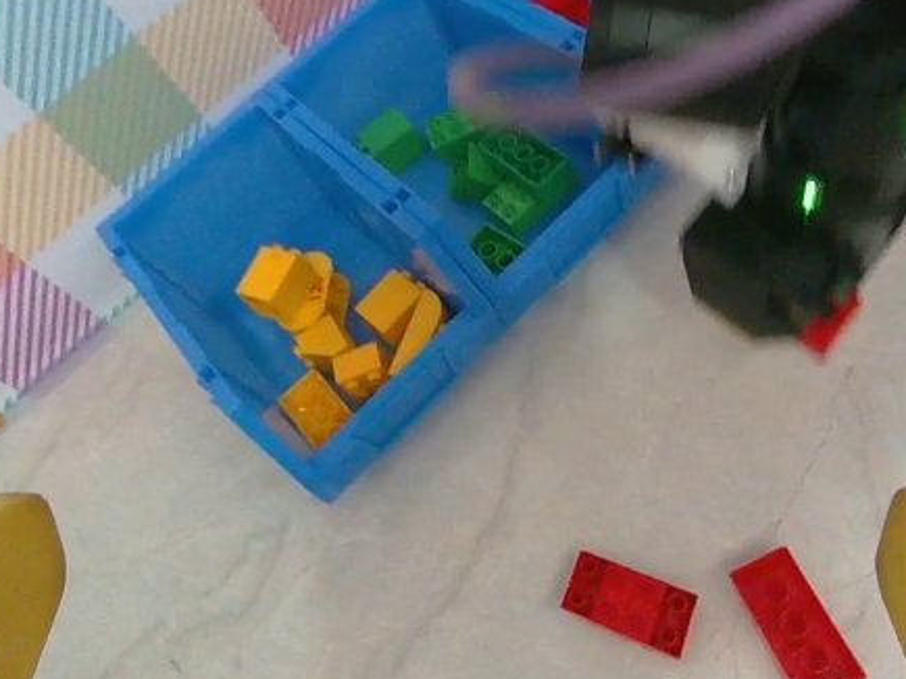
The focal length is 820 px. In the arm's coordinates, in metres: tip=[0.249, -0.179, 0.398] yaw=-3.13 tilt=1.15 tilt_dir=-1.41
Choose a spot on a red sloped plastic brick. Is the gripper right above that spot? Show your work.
Red sloped plastic brick: pixel (809, 646)
Where the gripper would land: below the picture
Gap right in the picture ≈ 0.054 m
Gap up in the picture ≈ 0.051 m
Picture right, in the arm's axes = (cos(yaw), sin(yaw)) = (cos(-3.13), sin(-3.13)) = (-1.000, -0.012)
Picture up, in the arm's axes = (-sin(yaw), cos(yaw)) = (0.012, -1.000)
Move = gap right × picture right + gap up × picture up = 0.054 × (-1.000, -0.012) + 0.051 × (0.012, -1.000) = (-0.053, -0.052) m
Goal = tip + move = (0.249, -0.179) + (-0.053, -0.052) = (0.196, -0.231) m
Length of the move = √((-0.053)² + (-0.052)²) = 0.074 m
Lined up (within 0.02 m)? 0.074 ≥ 0.02, so no
